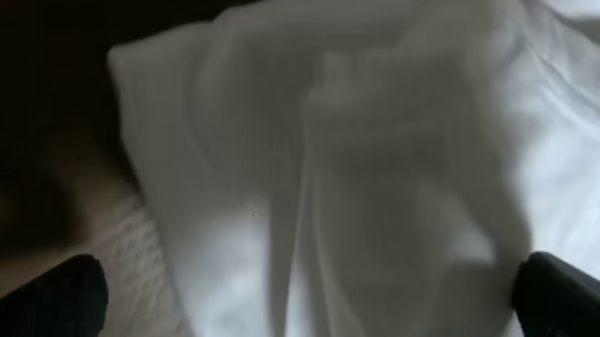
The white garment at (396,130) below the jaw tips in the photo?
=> No.
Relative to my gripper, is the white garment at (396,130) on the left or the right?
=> To center on the white garment at (396,130), the arm must translate right.
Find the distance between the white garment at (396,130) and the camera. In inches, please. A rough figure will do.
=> The estimated depth of the white garment at (396,130) from the camera is 4 in.
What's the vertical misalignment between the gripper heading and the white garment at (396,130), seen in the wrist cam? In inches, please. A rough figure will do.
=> In the gripper frame, the vertical correction needed to align with the white garment at (396,130) is 1 in up.
